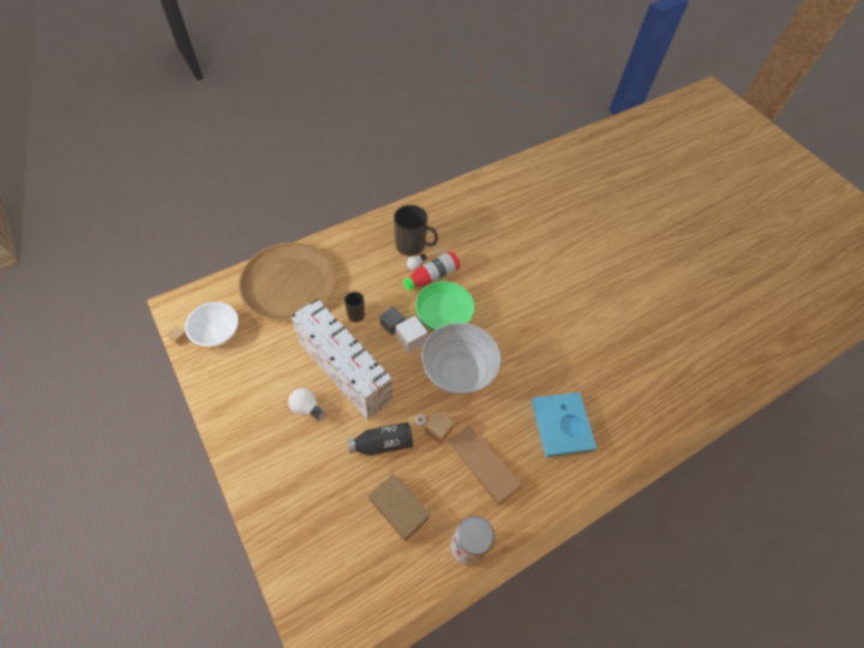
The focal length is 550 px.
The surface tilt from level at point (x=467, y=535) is 0 degrees.
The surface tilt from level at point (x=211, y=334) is 1 degree.
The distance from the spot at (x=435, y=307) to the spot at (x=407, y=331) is 12.3 centimeters.
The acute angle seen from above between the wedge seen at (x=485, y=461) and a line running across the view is 54 degrees.
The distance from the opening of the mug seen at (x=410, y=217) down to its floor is 9.9 centimeters.
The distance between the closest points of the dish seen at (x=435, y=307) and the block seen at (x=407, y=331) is 1.1 centimeters.
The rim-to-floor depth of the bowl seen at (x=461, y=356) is 8.1 centimeters.
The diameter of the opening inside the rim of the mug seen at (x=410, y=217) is 7.9 centimeters.
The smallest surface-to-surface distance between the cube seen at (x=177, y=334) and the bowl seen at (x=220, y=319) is 1.1 centimeters.
